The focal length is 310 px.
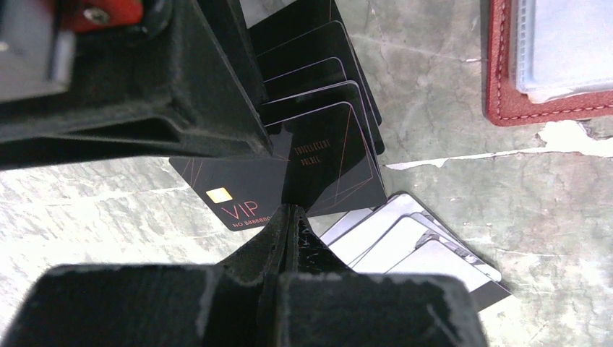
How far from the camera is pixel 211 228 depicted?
0.173 m

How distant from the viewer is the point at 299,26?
0.363 ft

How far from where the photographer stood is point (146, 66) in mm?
43

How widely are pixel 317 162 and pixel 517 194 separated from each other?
0.268 ft

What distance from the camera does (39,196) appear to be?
19.4cm

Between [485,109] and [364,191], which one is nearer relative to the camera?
[485,109]

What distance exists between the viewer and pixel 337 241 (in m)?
0.156

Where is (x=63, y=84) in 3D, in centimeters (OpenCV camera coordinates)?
(-3.1, -1.2, 4.0)

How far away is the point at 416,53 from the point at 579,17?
0.043 metres

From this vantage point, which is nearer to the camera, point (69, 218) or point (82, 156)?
point (82, 156)

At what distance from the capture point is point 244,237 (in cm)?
17.0

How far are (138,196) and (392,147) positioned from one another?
140 mm

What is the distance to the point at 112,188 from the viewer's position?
0.175m

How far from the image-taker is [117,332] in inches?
1.17

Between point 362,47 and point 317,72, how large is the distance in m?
0.018

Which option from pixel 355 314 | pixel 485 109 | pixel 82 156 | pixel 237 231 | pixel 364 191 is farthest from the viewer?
pixel 237 231

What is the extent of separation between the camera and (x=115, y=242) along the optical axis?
0.655ft

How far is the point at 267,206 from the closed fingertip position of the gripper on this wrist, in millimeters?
13

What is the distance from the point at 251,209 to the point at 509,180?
11.4 centimetres

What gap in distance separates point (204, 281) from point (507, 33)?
10.9 cm

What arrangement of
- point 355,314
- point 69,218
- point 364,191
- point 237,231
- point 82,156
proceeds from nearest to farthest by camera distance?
point 355,314
point 82,156
point 364,191
point 237,231
point 69,218

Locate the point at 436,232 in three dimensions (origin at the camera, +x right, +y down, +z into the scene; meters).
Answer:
(0.059, 0.026, 0.139)

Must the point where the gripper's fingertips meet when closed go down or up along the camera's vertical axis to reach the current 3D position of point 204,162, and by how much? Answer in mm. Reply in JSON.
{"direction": "up", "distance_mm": 23}

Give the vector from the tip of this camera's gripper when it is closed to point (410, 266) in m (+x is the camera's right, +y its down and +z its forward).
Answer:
(0.057, 0.026, 0.001)

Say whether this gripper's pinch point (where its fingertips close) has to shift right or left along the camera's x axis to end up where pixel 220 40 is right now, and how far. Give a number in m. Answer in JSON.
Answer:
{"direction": "left", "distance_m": 0.018}

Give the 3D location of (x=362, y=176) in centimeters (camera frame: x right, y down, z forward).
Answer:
(2.4, 0.0, 13.1)
